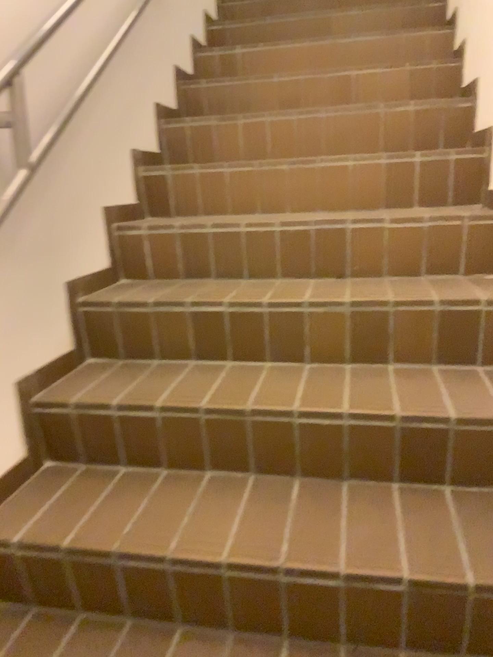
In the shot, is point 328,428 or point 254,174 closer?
point 328,428

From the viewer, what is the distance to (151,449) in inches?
50.9

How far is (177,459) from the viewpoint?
1.29 metres

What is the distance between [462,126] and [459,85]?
0.20 m

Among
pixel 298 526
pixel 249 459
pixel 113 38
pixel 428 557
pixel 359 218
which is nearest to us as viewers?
pixel 428 557

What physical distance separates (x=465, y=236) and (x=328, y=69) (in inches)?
51.8

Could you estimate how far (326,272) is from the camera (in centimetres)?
166

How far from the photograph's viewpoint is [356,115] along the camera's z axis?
2158mm

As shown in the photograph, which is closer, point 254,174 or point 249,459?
point 249,459

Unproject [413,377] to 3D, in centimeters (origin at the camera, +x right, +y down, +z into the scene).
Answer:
(41, 14, 136)

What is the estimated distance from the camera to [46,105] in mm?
1426

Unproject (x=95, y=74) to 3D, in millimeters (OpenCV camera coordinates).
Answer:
(-457, -750, 1674)

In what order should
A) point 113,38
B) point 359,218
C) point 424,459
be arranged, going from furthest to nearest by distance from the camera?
1. point 113,38
2. point 359,218
3. point 424,459

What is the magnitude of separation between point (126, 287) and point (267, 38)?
1.86 meters

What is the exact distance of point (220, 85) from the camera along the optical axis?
252 cm

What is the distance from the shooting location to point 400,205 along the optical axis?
1.80 m

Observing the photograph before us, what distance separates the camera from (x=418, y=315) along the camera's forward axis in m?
1.37

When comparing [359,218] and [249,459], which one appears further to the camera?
[359,218]

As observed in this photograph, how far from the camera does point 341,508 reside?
114 centimetres

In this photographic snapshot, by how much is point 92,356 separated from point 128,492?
1.55ft

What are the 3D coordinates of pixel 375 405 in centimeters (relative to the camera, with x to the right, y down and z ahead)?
(28, 18, 121)

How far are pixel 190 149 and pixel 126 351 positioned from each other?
1000mm

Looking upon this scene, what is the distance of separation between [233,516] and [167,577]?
0.18 meters
